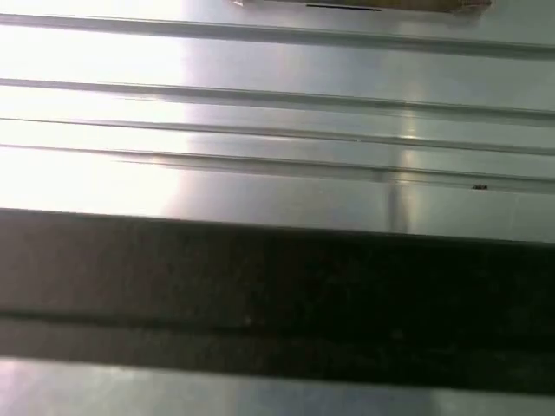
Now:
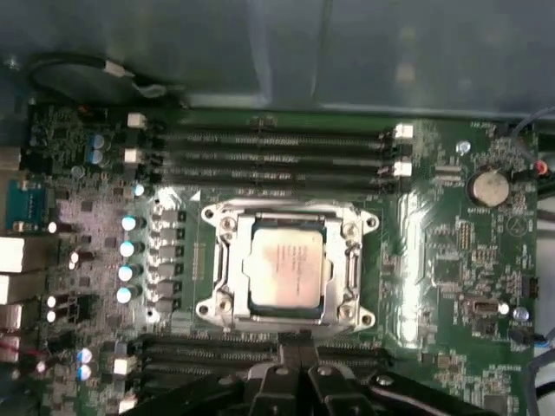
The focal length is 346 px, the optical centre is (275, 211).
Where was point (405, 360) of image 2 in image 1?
out of view
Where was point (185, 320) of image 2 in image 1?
out of view
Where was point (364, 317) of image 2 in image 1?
out of view
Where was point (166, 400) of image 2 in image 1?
on the gripper
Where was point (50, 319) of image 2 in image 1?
out of view
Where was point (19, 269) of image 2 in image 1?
out of view
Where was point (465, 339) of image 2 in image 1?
out of view
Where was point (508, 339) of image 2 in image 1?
out of view
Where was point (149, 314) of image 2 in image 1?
out of view
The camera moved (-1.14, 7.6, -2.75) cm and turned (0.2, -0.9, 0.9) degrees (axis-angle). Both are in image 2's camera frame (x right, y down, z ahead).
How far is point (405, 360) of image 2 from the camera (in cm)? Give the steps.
In image 1: out of view, so can't triangulate
Depth ≈ 19.5 cm
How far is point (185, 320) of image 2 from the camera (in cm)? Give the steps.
In image 1: out of view, so can't triangulate
Depth ≈ 20.0 cm
